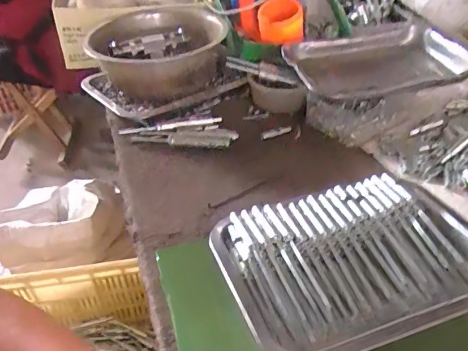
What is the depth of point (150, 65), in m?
0.646
